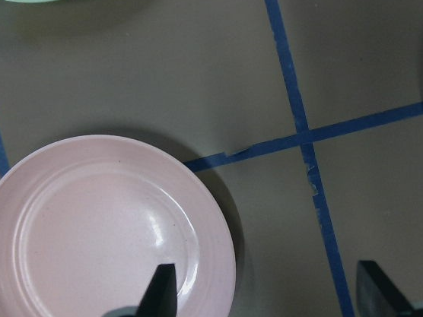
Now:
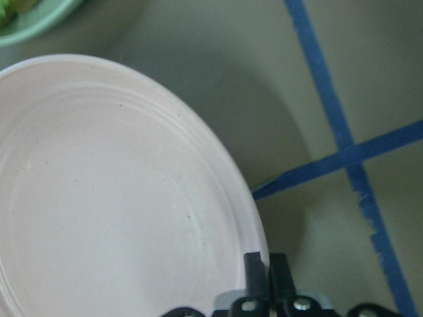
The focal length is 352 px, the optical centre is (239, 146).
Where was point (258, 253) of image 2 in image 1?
on the gripper
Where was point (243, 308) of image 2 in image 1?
on the gripper
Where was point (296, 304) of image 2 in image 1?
on the gripper
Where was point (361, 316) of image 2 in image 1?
on the gripper
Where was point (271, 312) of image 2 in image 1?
on the gripper
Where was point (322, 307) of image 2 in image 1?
on the gripper
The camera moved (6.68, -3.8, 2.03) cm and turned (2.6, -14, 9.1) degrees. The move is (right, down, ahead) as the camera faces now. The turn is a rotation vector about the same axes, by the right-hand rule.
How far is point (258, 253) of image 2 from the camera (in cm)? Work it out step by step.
Match in image 1: it moves with the camera, so can't triangulate
Depth by eye ~ 15.7 cm
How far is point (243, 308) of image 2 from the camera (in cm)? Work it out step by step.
Match in image 1: it moves with the camera, so can't triangulate
Depth by eye ~ 11.2 cm
